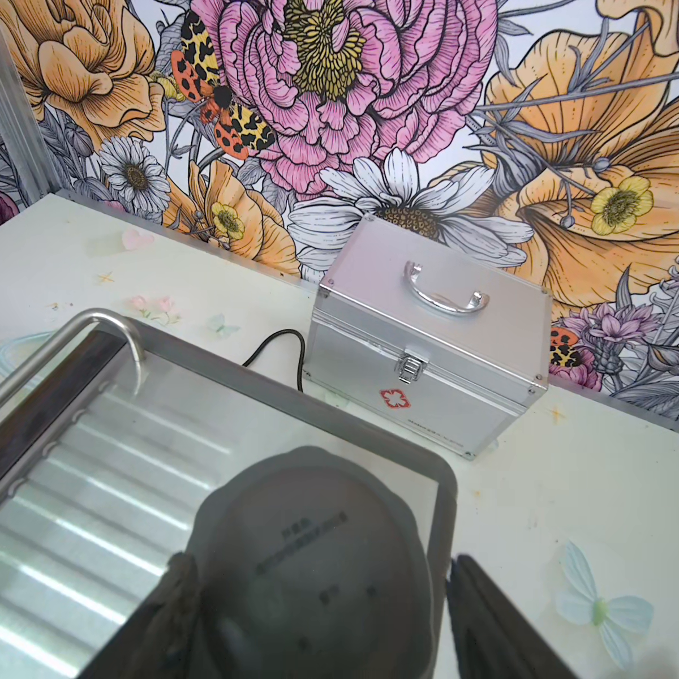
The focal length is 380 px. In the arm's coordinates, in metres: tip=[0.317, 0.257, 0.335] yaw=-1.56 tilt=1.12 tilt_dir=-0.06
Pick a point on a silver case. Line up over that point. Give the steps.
Silver case: pixel (482, 352)
Spot straight below the gripper: (326, 572)
Error right in the image: about 0.194 m
Error up in the image: about 0.231 m
Image right, in the arm's axes = (cos(yaw), sin(yaw)) = (cos(-1.56), sin(-1.56)) = (0.011, -1.000)
Image up, in the arm's axes = (-sin(yaw), cos(yaw)) = (1.000, 0.011)
Move = error right * image right + error up * image up = 0.194 * (0.011, -1.000) + 0.231 * (1.000, 0.011) = (0.233, -0.191) m
Target = tip + move = (0.317, 0.257) + (0.233, -0.191) = (0.550, 0.066) m
Length of the move = sqrt(0.233^2 + (-0.191)^2) = 0.301 m
Lined up already (within 0.02 m)? 0.301 >= 0.02, so no
